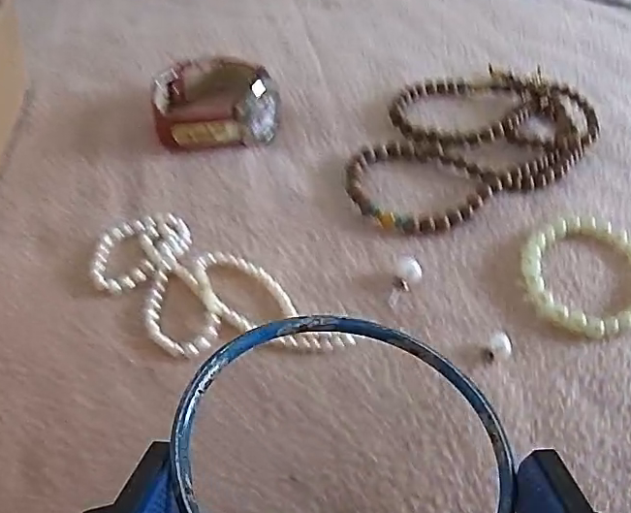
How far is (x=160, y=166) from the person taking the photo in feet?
0.826

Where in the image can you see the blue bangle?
[192, 400]

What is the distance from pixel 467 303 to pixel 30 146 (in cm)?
20.9

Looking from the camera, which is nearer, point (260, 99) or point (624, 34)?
point (260, 99)

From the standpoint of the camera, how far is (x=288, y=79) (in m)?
0.305

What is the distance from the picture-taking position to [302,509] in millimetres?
157

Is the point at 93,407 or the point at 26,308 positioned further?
the point at 26,308

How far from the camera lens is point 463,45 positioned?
0.348 meters

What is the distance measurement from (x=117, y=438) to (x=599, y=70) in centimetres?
35.3

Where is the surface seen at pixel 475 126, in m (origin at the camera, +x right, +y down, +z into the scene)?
(0.078, -0.065, 0.285)

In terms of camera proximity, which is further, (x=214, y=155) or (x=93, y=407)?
(x=214, y=155)

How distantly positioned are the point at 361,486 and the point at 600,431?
84 millimetres

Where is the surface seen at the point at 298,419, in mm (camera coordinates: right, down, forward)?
(-6, 49, 176)

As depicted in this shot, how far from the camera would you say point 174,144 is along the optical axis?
25.6 cm

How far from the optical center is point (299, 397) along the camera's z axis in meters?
0.181

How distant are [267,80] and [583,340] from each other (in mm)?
175

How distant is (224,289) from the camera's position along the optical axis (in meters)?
0.208

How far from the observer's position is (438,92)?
0.303 m
